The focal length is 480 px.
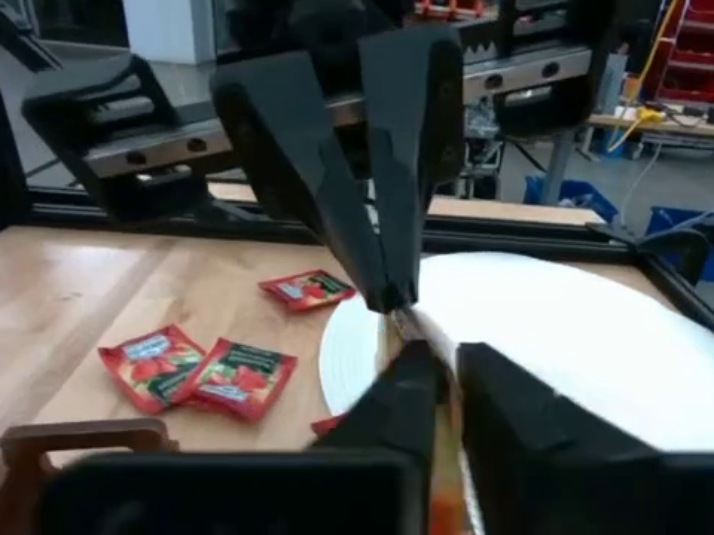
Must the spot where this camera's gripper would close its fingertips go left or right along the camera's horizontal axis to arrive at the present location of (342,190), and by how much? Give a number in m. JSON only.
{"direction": "left", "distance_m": 0.024}

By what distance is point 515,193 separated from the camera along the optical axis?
2.906 meters

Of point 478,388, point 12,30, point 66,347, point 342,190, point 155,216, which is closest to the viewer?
point 478,388

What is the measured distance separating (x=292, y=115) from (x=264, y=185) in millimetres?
32

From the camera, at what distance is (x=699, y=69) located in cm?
391.7

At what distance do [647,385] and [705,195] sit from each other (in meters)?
3.594

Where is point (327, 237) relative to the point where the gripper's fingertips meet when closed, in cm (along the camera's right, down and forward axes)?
(-2.8, -2.7, 2.0)

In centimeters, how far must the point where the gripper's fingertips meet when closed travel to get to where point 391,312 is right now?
1.7

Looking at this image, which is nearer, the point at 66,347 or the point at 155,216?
the point at 155,216

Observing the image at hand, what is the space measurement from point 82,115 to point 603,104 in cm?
221.7

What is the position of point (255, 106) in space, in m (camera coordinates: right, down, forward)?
(-0.028, -0.045, 0.137)

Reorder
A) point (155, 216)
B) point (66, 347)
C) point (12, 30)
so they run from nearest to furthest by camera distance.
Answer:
point (155, 216) < point (66, 347) < point (12, 30)

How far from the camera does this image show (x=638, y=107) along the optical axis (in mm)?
2007

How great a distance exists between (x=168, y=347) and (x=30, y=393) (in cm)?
8.9

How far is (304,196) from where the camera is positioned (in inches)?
5.42

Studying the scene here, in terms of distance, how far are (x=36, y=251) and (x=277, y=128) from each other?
48.0 centimetres

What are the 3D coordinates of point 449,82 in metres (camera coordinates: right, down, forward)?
(0.029, -0.056, 0.144)

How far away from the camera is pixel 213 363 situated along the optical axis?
365 mm

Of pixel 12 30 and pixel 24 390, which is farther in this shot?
pixel 12 30

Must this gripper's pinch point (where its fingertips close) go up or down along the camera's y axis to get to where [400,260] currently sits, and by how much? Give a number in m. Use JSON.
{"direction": "up", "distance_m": 0.021}

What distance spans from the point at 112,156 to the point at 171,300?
299 millimetres

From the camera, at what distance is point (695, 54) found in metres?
3.905

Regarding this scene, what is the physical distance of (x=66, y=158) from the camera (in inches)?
6.38

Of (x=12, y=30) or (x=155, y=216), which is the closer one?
(x=155, y=216)

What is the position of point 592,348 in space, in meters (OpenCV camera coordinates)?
(0.207, 0.071, 0.401)

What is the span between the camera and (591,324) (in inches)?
17.06

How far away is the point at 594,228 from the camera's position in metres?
0.595
